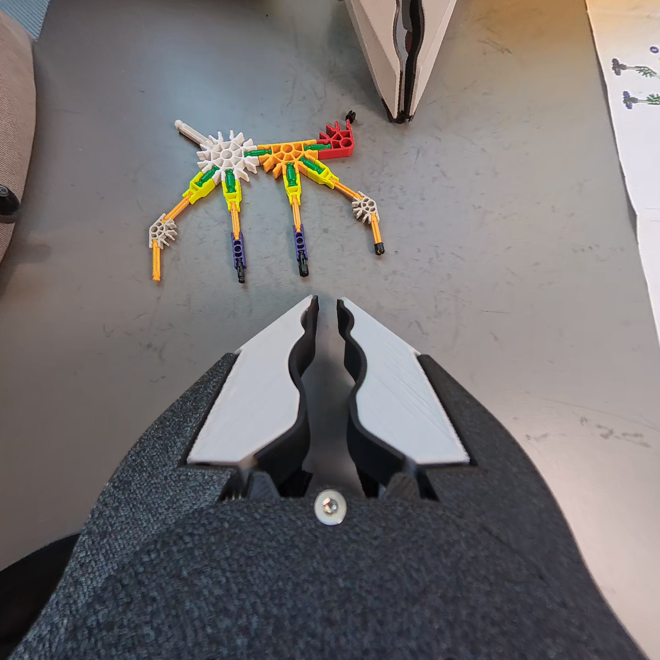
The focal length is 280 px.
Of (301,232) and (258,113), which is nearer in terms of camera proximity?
(301,232)

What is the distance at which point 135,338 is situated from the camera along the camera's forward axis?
0.151m

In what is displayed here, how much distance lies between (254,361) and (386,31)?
19.4 centimetres

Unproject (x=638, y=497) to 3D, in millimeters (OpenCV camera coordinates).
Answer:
(155, 85, 140)

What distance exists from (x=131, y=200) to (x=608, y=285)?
0.964 ft

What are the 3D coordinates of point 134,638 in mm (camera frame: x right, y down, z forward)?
(-27, 42, 38)

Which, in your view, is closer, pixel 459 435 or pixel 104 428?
pixel 459 435

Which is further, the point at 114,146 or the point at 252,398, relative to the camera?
the point at 114,146

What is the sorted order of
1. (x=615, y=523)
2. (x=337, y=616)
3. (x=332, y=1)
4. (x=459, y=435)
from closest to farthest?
(x=337, y=616) < (x=459, y=435) < (x=615, y=523) < (x=332, y=1)

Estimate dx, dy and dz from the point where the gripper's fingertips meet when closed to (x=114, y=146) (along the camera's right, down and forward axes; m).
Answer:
(-0.139, -0.104, 0.026)

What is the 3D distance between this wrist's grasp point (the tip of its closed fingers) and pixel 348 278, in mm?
22

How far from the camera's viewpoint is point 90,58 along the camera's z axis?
194 mm

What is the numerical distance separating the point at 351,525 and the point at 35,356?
0.189 m

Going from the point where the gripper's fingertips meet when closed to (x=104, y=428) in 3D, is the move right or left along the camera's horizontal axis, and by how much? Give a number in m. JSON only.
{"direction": "left", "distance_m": 0.114}

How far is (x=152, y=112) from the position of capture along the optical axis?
18.5cm

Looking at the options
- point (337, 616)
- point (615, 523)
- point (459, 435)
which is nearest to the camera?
point (337, 616)

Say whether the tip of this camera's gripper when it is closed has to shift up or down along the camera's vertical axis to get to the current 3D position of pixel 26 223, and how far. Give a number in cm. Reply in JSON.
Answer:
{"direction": "up", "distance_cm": 4.8}

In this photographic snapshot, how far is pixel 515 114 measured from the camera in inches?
7.66

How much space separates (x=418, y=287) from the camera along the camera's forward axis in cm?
16.3

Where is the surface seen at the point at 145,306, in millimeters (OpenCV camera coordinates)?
(-104, -13, 155)

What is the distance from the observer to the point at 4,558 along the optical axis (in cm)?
12.6

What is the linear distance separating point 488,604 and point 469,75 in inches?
11.31

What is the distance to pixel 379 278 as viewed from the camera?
0.537 ft

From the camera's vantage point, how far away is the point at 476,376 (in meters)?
0.152

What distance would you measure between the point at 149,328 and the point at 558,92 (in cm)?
31.9

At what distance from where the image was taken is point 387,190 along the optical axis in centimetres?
17.7

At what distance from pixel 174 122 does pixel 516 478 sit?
25.5 cm
